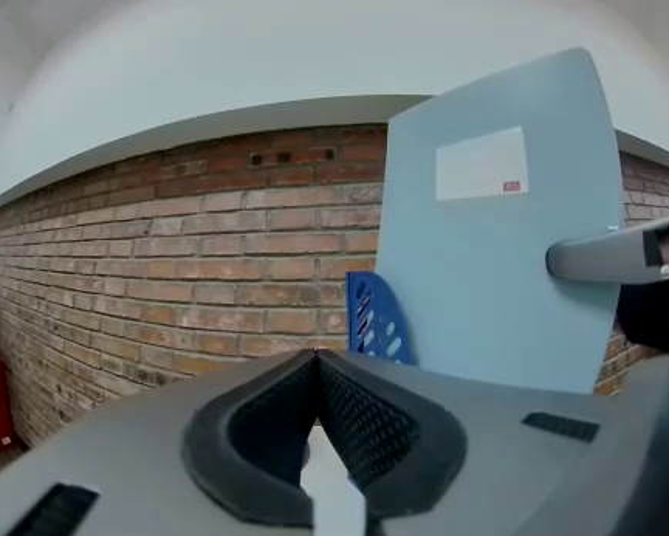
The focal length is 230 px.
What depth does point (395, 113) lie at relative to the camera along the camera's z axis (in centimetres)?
46.3

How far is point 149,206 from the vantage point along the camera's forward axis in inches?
21.72

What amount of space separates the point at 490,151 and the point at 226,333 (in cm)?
57.2

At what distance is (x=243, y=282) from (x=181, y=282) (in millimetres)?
174

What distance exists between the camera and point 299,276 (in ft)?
1.688

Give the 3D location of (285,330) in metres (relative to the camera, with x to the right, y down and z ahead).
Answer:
(-0.105, 0.139, 0.504)

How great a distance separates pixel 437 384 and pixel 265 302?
476 mm

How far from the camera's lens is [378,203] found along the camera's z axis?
0.524 m

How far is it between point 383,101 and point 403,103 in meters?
0.046

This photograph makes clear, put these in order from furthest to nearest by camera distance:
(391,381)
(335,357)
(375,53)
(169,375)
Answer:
(169,375), (375,53), (335,357), (391,381)

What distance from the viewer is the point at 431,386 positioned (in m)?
0.076

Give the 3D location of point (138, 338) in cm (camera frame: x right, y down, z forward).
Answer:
(-52.5, 20.9, 51.5)

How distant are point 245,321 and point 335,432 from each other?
1.509 feet

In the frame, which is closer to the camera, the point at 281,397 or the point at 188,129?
the point at 281,397

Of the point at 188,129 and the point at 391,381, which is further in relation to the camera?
the point at 188,129

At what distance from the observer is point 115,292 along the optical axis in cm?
53.2

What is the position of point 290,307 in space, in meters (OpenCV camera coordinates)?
(-0.096, 0.088, 0.509)

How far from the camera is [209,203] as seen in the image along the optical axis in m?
0.543

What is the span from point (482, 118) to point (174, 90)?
710 mm

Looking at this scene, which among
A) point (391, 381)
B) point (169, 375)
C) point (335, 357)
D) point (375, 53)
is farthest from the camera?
point (169, 375)

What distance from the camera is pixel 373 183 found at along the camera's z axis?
1.734 ft

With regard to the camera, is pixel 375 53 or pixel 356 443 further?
pixel 375 53

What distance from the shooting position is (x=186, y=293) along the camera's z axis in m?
0.521
